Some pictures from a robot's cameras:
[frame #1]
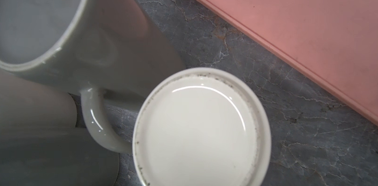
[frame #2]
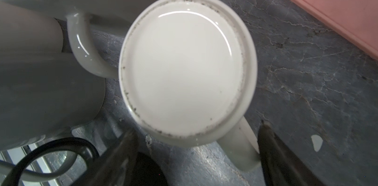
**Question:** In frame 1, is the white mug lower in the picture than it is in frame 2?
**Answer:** Yes

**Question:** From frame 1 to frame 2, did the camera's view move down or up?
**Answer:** Down

